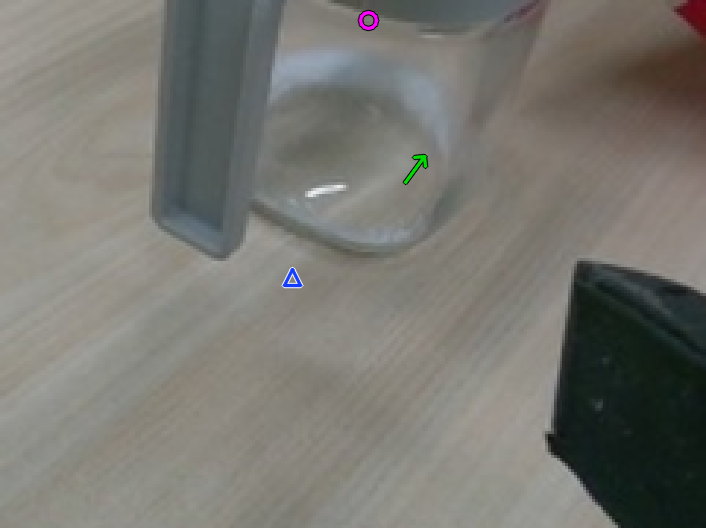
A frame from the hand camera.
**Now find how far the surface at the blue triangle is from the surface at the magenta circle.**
Approximately 11.5 centimetres.

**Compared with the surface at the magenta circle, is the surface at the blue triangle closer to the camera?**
yes

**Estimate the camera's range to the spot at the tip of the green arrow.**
Around 24.7 centimetres.

